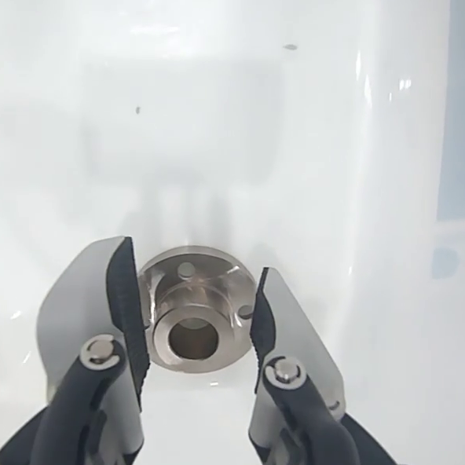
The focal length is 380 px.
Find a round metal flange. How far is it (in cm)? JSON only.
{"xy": [195, 291], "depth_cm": 13.5}
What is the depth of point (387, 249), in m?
0.15
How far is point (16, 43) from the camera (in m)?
0.12
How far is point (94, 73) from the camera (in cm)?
12.4
